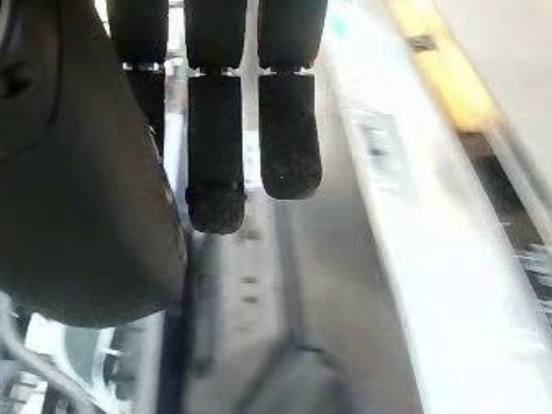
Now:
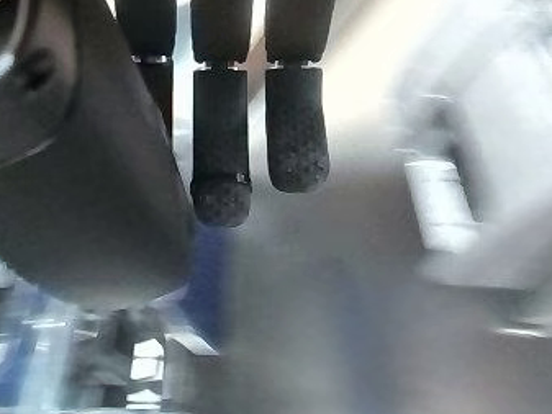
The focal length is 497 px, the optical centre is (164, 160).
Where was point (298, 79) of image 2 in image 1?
moved
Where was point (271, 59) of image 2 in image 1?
on the gripper
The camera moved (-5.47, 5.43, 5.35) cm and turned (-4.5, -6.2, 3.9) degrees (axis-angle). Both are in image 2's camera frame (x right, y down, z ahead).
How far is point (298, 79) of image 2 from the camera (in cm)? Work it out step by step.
Match in image 1: it moved, so can't triangulate
Depth by eye ~ 12.7 cm
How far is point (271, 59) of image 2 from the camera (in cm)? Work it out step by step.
Match in image 1: it moves with the camera, so can't triangulate
Depth by eye ~ 13.1 cm
